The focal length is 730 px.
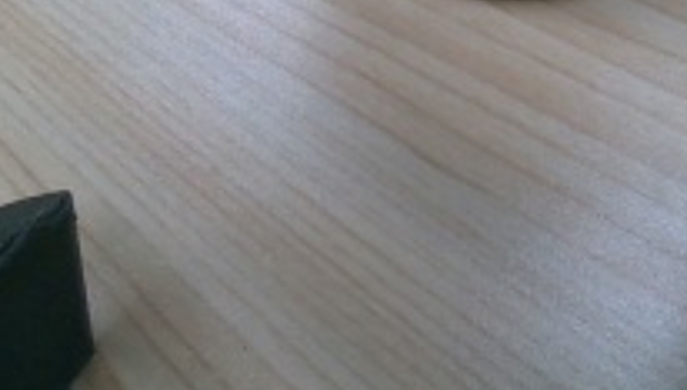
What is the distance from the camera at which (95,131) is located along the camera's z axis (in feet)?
0.363

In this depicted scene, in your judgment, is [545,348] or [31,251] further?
[545,348]

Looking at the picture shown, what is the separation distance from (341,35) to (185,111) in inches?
1.09

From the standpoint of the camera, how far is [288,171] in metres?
0.107

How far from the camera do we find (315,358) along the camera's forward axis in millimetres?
96

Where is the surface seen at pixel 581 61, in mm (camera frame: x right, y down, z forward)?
(38, -21, 113)

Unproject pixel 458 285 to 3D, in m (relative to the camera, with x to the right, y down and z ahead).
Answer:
(0.016, 0.012, 0.099)

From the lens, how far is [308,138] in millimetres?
109

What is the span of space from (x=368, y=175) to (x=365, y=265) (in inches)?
0.54

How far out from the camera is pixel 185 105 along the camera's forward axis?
11.2 cm

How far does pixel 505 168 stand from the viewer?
10.6cm

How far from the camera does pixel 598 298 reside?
9.8cm

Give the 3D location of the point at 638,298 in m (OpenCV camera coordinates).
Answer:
(0.040, 0.014, 0.098)

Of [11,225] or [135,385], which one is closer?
[11,225]

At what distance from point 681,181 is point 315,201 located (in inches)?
2.12

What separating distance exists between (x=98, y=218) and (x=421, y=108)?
0.050 m

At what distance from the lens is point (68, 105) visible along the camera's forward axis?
11.3 cm

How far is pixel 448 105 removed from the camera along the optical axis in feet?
0.364

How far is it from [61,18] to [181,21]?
0.020m

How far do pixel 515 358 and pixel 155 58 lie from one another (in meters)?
0.071

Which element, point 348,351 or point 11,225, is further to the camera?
point 348,351
